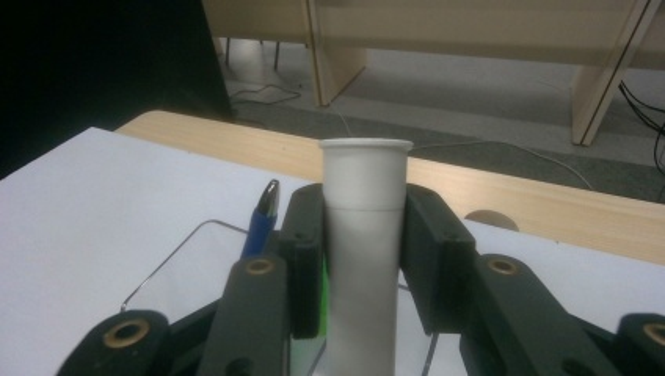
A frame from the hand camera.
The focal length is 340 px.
Prompt: is the white tube at (364, 235) closer than 0.2 m to the camera
Yes or no?
Response: Yes.

Prompt: If I'm looking through this camera, how far away is the spot at pixel (535, 102)?
Response: Around 1.73 m.

Prompt: how far away is the spot at pixel (182, 101) from the camera in this shot
Response: Around 1.31 m.

Prompt: Is the spot at pixel (355, 72) nearer than 1 m to the camera or not? Yes or no?
Response: No.

